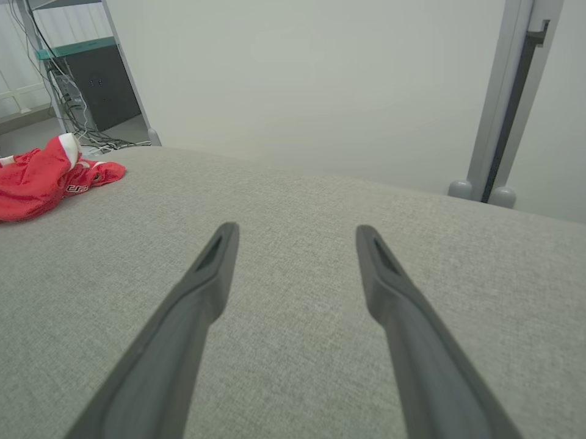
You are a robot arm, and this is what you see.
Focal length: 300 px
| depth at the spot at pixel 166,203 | 13.2 inches |
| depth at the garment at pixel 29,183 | 13.7 inches |
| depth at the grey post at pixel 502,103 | 17.8 inches |
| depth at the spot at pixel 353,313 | 7.4 inches |
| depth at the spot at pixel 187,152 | 20.2 inches |
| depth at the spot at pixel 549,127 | 17.0 inches |
